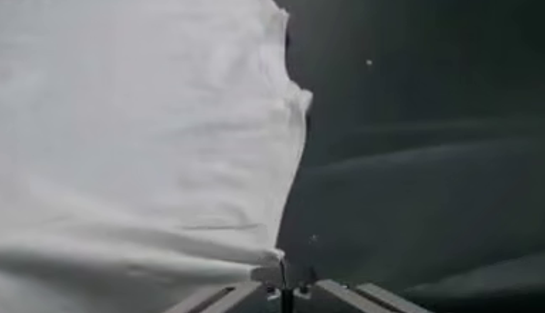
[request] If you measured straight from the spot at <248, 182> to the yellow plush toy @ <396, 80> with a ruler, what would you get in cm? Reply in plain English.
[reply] I can't find the yellow plush toy in this picture.
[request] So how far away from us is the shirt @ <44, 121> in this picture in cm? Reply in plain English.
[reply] I'd estimate 39.9 cm.
